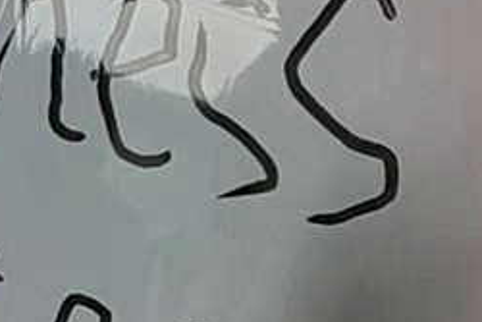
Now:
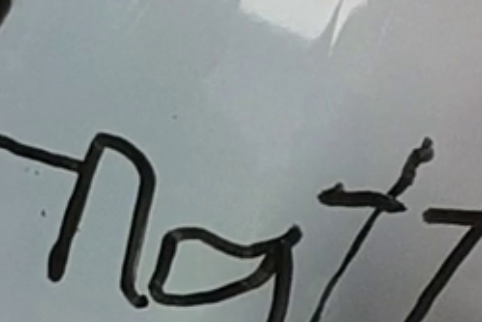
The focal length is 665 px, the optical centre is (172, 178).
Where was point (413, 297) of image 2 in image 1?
out of view
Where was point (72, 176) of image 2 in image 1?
out of view
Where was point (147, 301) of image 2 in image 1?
out of view
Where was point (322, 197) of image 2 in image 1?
out of view
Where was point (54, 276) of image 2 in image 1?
out of view
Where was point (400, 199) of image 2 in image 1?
out of view
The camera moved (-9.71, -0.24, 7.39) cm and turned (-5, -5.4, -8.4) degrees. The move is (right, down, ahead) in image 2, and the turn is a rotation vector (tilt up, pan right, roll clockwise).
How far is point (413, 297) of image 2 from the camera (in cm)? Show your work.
Same point in image 1: out of view, so can't triangulate
Estimated depth ≈ 12.2 cm
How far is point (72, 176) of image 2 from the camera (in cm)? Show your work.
Same point in image 1: out of view, so can't triangulate
Estimated depth ≈ 14.0 cm
